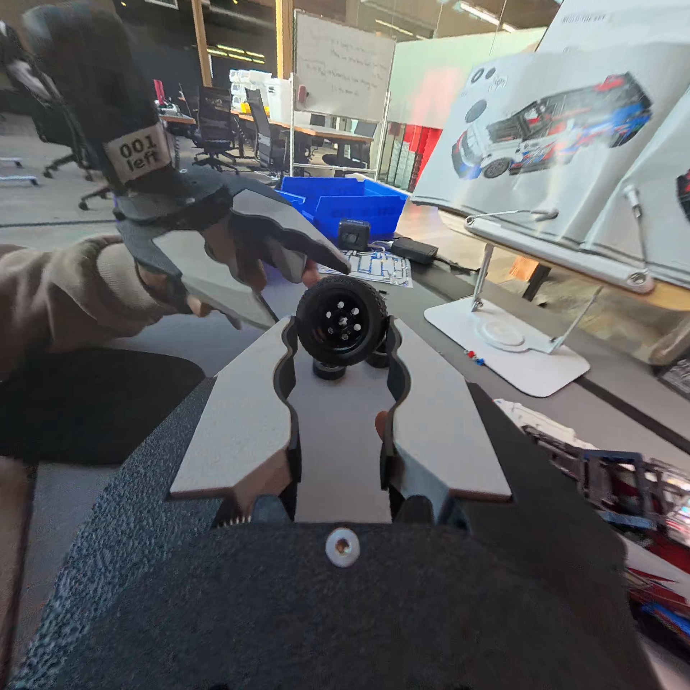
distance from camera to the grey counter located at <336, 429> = 30.4 cm.
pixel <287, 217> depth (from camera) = 19.1 cm.
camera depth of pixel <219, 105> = 374.4 cm.
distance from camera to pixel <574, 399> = 38.4 cm.
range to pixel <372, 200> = 74.1 cm.
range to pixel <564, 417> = 35.7 cm.
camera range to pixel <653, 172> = 28.4 cm.
